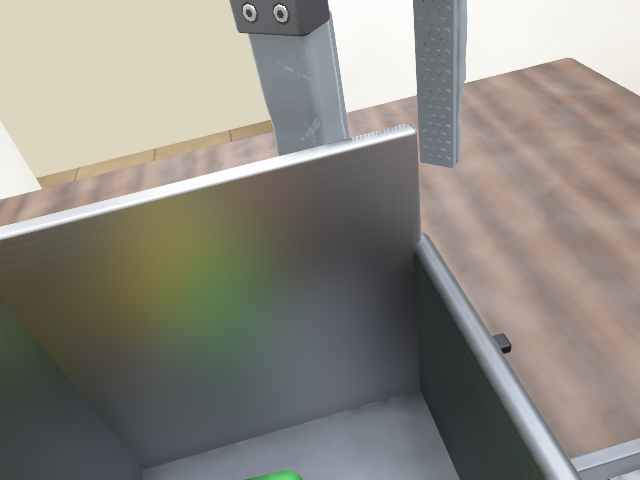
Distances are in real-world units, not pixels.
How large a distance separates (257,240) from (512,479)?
0.064 meters

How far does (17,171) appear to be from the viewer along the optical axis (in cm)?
171.7

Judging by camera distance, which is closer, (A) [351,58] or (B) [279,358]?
(B) [279,358]

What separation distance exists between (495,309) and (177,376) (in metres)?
0.314

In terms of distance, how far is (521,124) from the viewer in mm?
583

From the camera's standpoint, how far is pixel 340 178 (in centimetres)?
10.0

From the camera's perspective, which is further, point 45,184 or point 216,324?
point 45,184

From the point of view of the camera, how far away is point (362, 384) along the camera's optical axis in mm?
144

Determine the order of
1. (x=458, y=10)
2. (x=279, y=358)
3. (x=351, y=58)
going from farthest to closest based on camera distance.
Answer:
(x=351, y=58) → (x=458, y=10) → (x=279, y=358)

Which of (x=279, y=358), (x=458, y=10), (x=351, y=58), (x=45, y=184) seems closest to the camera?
(x=279, y=358)

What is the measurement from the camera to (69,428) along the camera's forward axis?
0.112m

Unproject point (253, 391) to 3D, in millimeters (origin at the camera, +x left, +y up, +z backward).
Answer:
(18, -40, -135)

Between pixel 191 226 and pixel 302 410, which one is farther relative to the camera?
pixel 302 410

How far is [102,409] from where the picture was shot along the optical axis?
127 mm

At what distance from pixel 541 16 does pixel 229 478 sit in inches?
75.06

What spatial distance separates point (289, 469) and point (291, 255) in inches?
2.63

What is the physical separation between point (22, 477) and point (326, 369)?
71 mm

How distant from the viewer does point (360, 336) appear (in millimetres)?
131

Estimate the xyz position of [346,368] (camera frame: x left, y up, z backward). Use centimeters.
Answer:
(-0.7, -3.5, -13.8)

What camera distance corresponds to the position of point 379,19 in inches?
62.33

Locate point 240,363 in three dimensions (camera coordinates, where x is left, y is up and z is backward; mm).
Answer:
(20, -31, -127)

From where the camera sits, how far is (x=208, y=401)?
134mm
